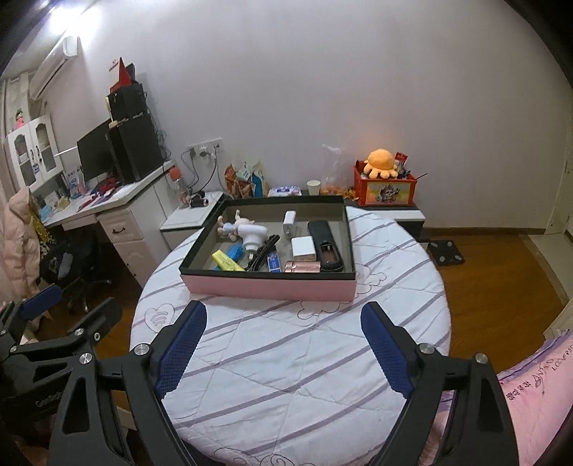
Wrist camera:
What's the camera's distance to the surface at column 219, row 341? 29.1 centimetres
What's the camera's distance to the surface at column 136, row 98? 86.2 centimetres
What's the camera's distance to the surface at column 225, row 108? 107.4 centimetres
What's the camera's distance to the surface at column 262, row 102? 104.1 centimetres
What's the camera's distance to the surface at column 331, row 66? 86.8 centimetres
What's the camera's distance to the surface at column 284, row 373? 24.5 centimetres
